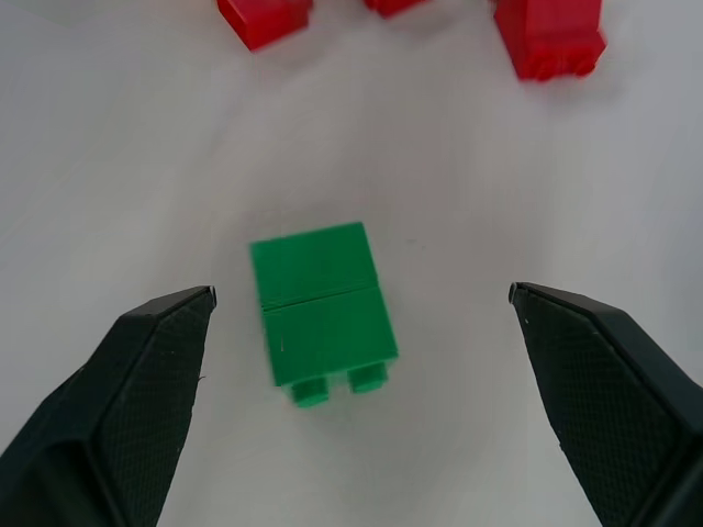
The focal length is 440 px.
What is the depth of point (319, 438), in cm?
12.1
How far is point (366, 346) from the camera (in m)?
0.11
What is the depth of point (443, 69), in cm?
17.9
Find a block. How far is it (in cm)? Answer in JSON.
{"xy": [322, 313], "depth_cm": 11.0}
